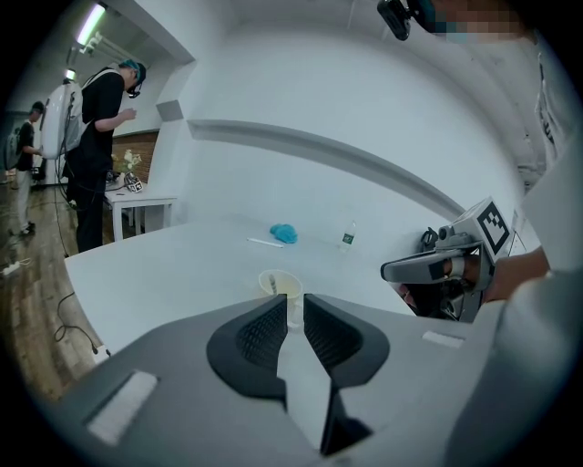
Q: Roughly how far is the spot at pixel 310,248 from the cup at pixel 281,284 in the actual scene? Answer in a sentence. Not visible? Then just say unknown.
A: A string stretched from the spot at pixel 310,248 to the cup at pixel 281,284 would measure 490 mm.
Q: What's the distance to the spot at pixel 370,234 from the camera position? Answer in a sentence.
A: Along the camera's viewing axis, the spot at pixel 370,234 is 1089 mm out.
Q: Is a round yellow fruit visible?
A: no
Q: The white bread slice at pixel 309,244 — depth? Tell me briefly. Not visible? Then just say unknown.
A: unknown
